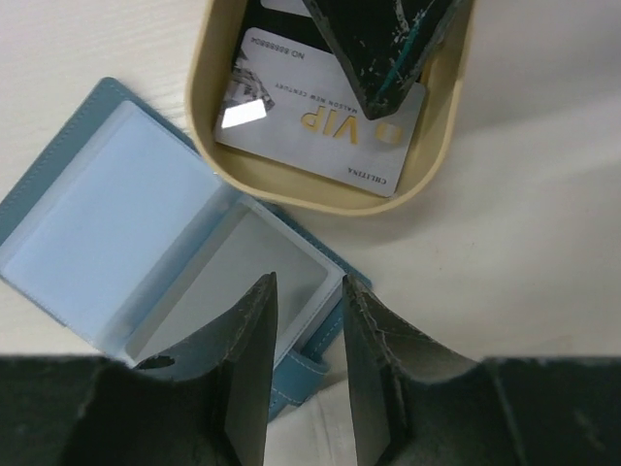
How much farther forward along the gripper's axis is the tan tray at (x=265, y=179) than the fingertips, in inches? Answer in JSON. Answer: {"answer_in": 2.4}
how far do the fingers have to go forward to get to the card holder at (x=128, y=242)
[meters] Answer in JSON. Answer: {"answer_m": 0.036}
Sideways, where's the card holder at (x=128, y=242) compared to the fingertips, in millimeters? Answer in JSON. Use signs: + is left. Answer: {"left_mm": 82}
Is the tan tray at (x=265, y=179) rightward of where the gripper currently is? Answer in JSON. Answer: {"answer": false}
